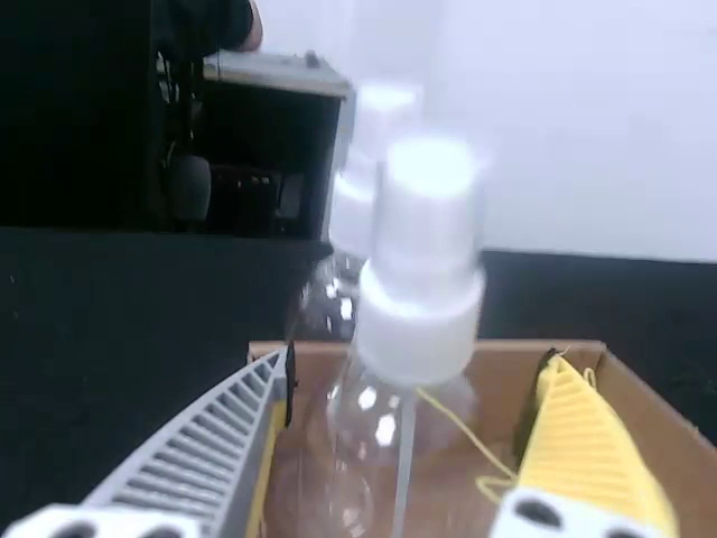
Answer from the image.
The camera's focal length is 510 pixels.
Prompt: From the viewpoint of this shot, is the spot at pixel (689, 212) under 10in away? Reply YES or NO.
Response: NO

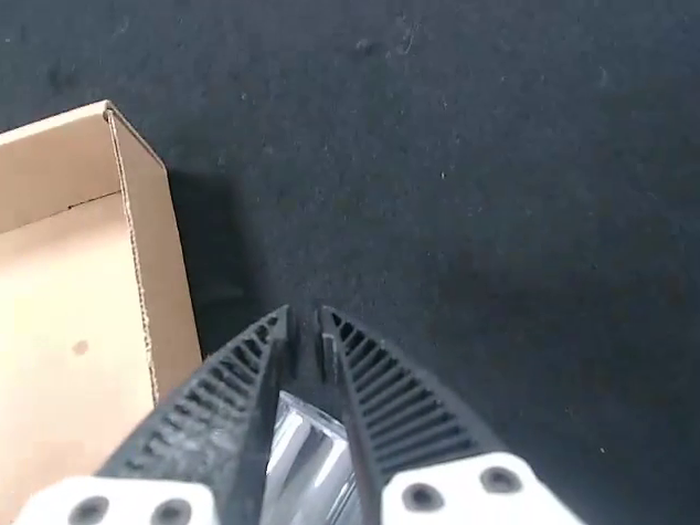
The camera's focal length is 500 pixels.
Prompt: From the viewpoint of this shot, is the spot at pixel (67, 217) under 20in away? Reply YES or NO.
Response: YES

